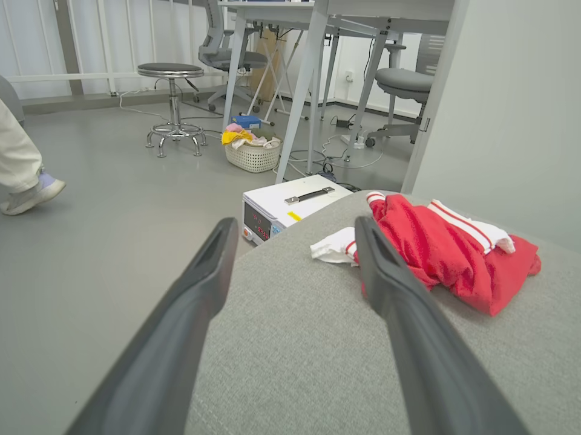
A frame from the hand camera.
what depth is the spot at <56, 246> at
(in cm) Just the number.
90

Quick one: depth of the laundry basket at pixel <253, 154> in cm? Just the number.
140

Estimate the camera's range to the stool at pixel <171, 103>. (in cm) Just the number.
153

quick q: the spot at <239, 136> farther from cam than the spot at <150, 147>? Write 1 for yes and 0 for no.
0

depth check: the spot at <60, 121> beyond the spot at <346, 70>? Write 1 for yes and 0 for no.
0

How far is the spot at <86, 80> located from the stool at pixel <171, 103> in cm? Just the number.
140

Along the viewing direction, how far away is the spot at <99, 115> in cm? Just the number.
231

